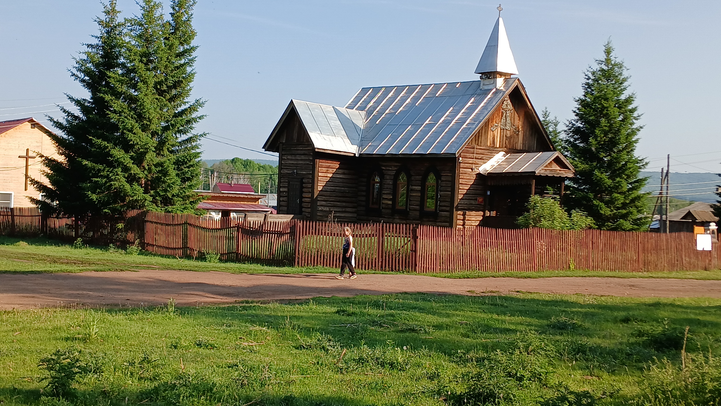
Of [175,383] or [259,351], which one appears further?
[259,351]

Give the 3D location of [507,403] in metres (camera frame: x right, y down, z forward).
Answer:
(1.49, 2.03, 7.44)

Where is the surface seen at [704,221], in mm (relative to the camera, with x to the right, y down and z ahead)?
(30395, 1608, 65941)

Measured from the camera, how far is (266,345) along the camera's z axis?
388 inches

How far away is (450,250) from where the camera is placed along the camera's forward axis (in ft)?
84.1

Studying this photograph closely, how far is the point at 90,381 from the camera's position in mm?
7434

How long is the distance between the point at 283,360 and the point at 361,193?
26.5m

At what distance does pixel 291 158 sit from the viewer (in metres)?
34.7

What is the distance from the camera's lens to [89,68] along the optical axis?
101 feet

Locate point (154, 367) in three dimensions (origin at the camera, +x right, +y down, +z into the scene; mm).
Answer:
(-2368, 1896, 8177)

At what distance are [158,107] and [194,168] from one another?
10.5 ft

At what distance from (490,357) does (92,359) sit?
4.84m

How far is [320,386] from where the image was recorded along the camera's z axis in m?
7.74

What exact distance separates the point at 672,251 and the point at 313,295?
20.6 metres

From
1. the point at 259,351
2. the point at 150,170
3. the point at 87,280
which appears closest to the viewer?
the point at 259,351

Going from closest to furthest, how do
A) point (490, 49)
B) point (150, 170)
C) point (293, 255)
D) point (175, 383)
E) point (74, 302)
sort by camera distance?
1. point (175, 383)
2. point (74, 302)
3. point (293, 255)
4. point (150, 170)
5. point (490, 49)

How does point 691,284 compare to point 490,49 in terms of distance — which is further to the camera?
point 490,49

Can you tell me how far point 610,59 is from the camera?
41.9 metres

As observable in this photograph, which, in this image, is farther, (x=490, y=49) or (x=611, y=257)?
(x=490, y=49)

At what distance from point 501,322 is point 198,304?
5.94 m

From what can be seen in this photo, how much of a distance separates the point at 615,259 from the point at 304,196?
13.9m

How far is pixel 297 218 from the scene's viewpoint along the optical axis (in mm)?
33838

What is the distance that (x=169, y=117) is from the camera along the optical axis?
3141 cm
